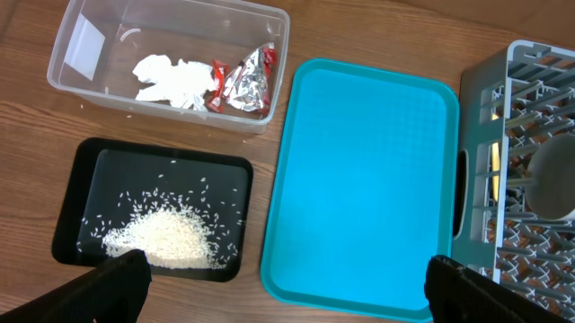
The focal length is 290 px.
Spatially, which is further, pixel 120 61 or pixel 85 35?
pixel 120 61

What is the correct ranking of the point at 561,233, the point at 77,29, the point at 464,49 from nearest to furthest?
the point at 77,29 < the point at 561,233 < the point at 464,49

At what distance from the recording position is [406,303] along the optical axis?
1.544ft

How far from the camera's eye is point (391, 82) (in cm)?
53.8

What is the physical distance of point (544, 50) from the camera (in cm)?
46.6

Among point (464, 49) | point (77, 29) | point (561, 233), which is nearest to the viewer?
point (77, 29)

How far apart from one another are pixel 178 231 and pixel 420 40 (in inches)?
22.19

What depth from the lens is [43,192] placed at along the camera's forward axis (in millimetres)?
460

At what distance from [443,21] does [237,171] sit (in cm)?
49.9

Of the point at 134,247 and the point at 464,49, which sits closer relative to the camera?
the point at 134,247

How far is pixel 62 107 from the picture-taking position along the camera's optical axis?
1.590 ft

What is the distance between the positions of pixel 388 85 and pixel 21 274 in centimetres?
67.3

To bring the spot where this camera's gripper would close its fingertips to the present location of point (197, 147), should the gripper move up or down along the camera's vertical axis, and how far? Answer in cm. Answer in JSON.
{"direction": "up", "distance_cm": 5.9}

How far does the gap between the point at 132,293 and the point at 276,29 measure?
0.46 meters

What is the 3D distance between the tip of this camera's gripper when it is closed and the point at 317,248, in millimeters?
399

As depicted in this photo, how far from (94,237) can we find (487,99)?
2.208 ft

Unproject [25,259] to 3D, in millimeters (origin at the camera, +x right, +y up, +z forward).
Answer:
(-401, -149, 441)

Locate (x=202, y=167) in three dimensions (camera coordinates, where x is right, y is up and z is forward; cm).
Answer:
(-14.3, -0.8, 48.5)

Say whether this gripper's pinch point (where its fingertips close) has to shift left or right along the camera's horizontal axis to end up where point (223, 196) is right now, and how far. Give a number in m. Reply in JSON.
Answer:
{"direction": "left", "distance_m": 0.106}

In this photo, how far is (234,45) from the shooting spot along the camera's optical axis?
52.8 cm

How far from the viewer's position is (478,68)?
0.51 meters

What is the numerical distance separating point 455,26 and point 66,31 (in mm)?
676

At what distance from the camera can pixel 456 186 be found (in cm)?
50.5

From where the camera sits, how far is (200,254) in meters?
0.46

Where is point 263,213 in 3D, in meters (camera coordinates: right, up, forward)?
(-0.041, -0.085, 0.481)

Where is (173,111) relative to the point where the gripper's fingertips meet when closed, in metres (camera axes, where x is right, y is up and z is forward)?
(-0.170, 0.110, 0.339)

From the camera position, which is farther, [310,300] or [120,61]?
[120,61]
